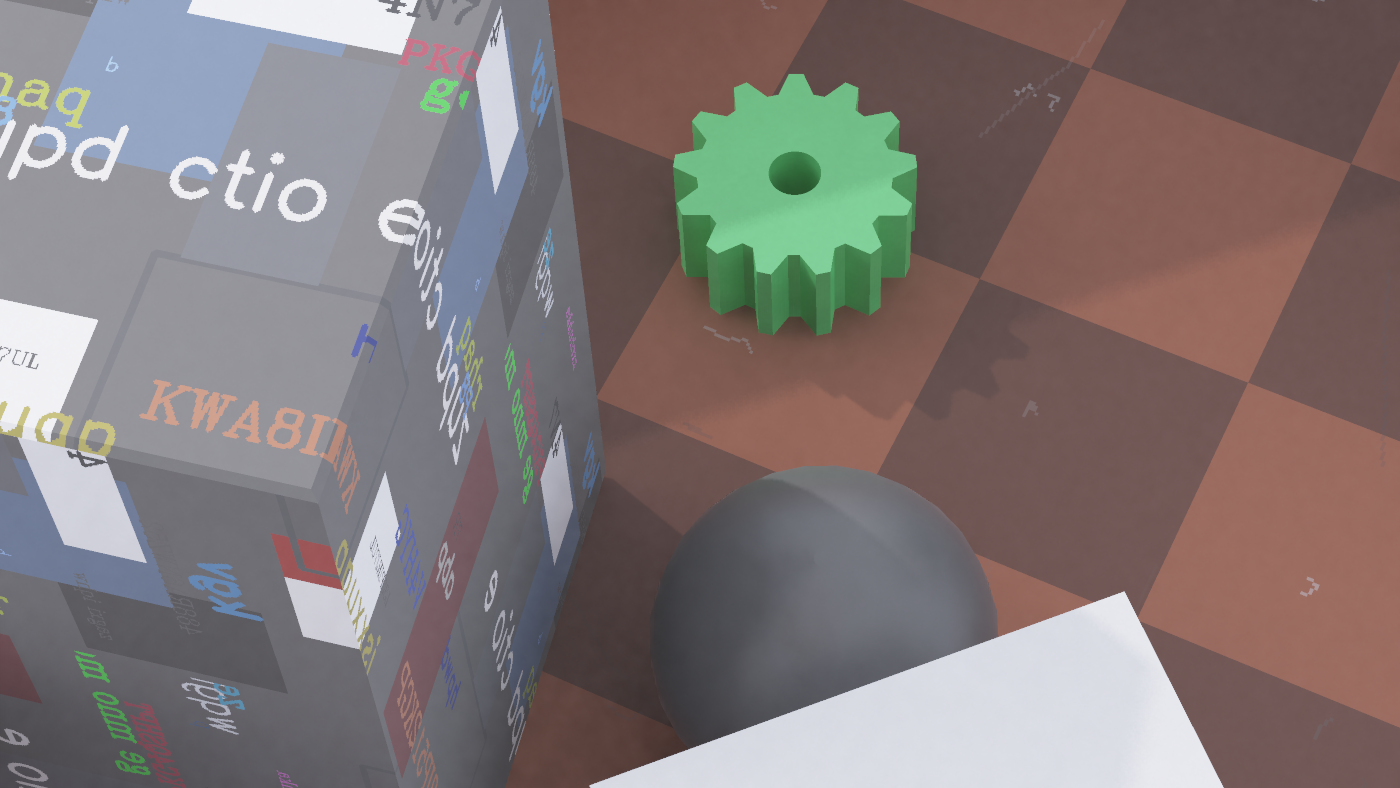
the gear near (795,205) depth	40.7 cm
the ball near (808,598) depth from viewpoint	35.1 cm
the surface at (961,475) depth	40.3 cm
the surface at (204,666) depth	31.5 cm
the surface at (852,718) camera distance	32.4 cm
